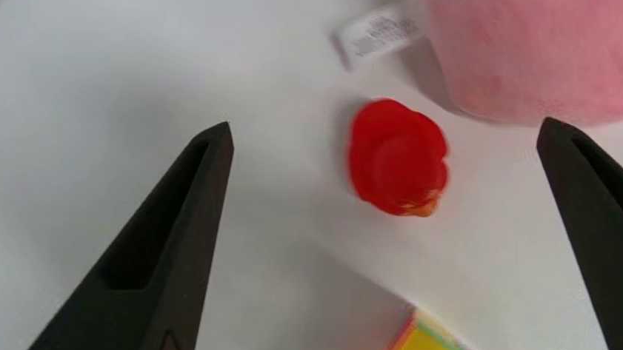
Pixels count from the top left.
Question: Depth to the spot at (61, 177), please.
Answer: 26.5 centimetres

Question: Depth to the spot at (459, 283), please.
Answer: 20.5 centimetres

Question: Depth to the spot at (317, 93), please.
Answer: 24.0 centimetres

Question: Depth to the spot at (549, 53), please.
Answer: 15.7 centimetres

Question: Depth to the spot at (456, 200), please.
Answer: 21.3 centimetres

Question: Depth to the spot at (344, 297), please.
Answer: 21.6 centimetres

